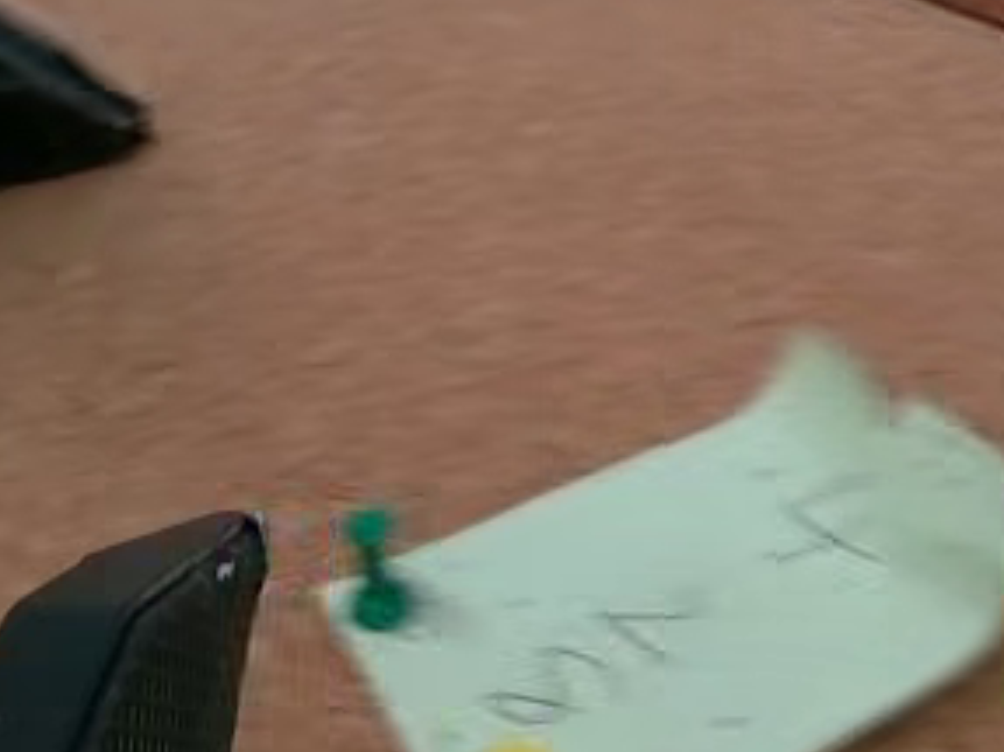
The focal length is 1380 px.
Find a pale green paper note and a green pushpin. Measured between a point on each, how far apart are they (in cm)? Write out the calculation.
Pale green paper note: at (729, 603), depth ≈ 15.9 cm
Green pushpin: at (379, 603), depth ≈ 15.5 cm
Difference across the image ≈ 4.0 cm
Depth difference = 15.9 − 15.5 = 0.4 cm
Distance = √(difference across the image² + depth difference²) = √(4.0² + 0.4²) = 4.0 cm
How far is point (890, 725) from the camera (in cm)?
14.6
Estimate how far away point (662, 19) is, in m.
0.28
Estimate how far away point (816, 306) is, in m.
0.20
